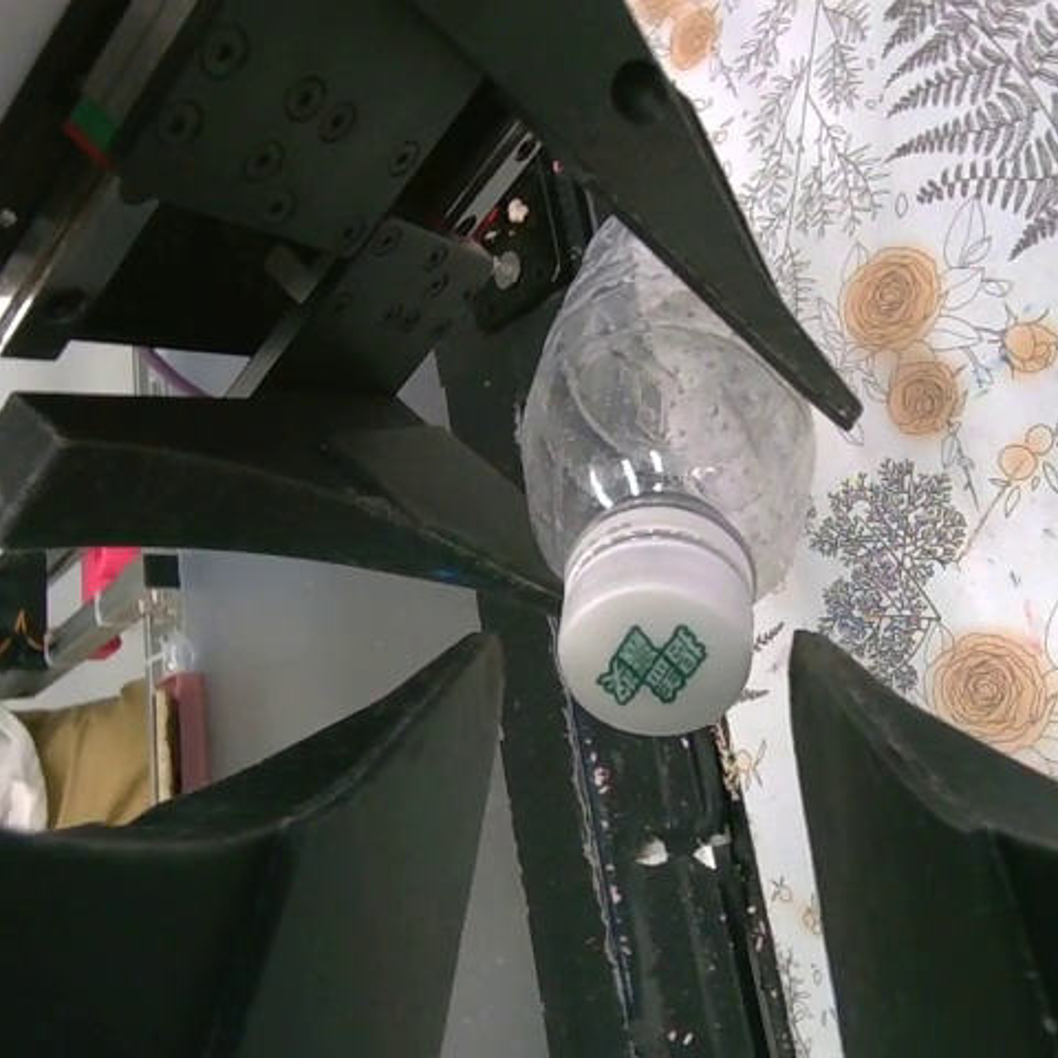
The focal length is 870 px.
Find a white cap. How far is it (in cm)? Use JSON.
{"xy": [660, 574], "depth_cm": 12.4}
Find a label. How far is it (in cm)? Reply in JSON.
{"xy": [640, 662], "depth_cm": 12.8}
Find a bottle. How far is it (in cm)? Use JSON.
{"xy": [664, 441], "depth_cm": 15.1}
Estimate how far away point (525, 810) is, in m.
0.430
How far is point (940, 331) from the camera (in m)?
0.310
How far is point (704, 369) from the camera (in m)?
0.157
